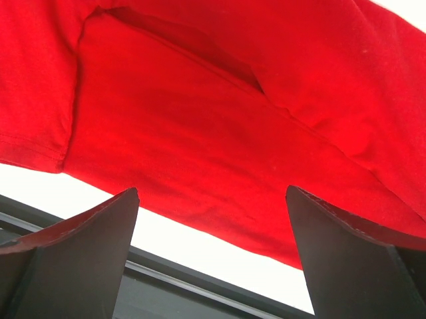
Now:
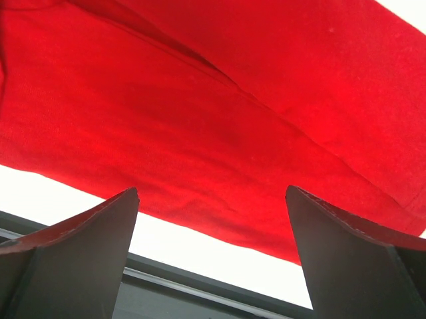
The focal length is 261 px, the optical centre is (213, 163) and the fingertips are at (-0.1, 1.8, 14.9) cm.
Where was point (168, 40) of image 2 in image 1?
[199, 51]
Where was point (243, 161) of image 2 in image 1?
[264, 170]
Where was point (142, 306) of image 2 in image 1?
[154, 304]
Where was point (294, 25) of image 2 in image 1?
[327, 42]
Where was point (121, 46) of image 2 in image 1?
[153, 55]
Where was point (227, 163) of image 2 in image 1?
[249, 171]
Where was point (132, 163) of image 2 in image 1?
[156, 167]
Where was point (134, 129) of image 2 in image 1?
[159, 135]
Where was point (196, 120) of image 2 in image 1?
[221, 128]
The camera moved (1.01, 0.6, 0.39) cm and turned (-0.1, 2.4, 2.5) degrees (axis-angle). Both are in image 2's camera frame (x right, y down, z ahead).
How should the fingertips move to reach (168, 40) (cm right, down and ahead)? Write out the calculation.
In image 1: (199, 51)
Lens distortion: small
With the camera's turn undone = (199, 51) rotated by (0.1, -2.4, -2.5) degrees = (183, 51)
Shift in x = 183 - 168 = 15 px
Pixels from centre = 183 - 213 = -30 px
Depth = (focal length · move right - pixels from centre · move ahead) / shift = (261 · 1.01 - (-30) · 0.39) / 15 = (263.61 - (-11.7)) / 15 = 275.31 / 15 = 18.4 cm
Right of the camera = (x - centre x) · depth / focal length = (168 - 213) · 18.4 / 261 = -3.2 cm
Down from the camera = (y - centre y) · depth / focal length = (40 - 163) · 18.4 / 261 = -8.7 cm
Offset = (right, down, depth) - fingertips = (-3.2, -8.7, 18.4) - (-0.1, 1.8, 14.9) = (-3.1, -10.5, 3.5) cm
If I closed now, would that point be between the fingertips? no
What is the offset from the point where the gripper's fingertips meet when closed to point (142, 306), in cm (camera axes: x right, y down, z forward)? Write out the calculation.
In image 1: (154, 304)
Lens distortion: small
With the camera's turn undone = (154, 304) rotated by (0.1, -2.4, -2.5) degrees = (149, 308)
Shift in x = 149 - 142 = 7 px, too small to triangulate
Depth by eye ≈ 28.0 cm
Right of the camera ≈ -7.8 cm
Down from the camera ≈ 15.6 cm
Offset = (right, down, depth) - fingertips = (-7.8, 15.6, 28.0) - (-0.1, 1.8, 14.9) = (-7.7, 13.8, 13.1) cm
If I closed now, would that point be between the fingertips? no
